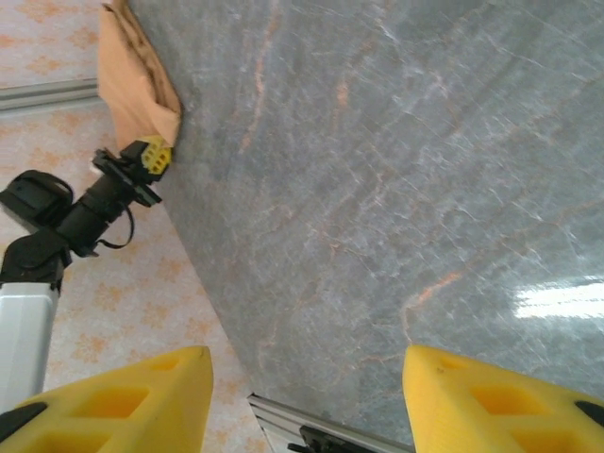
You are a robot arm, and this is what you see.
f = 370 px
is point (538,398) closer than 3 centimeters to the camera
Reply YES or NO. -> NO
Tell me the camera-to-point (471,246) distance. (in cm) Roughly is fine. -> 26
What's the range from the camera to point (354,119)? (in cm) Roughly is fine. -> 30
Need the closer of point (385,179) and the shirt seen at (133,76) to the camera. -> point (385,179)
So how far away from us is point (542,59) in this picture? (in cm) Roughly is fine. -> 19
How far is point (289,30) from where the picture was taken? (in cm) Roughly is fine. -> 32
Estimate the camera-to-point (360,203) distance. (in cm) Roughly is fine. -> 33
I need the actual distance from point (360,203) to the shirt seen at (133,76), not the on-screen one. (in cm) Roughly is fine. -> 40
